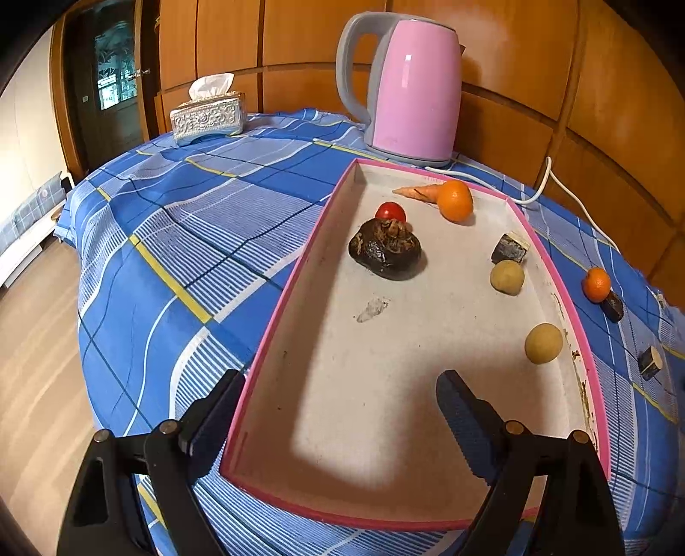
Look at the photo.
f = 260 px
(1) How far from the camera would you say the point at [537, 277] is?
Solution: 18.0 cm
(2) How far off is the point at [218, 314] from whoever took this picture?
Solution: 14.8 cm
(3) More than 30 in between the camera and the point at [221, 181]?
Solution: nope
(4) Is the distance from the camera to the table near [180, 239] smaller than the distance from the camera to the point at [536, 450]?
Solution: nope
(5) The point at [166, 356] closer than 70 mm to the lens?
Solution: nope
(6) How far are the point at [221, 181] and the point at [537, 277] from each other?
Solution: 36.2 cm
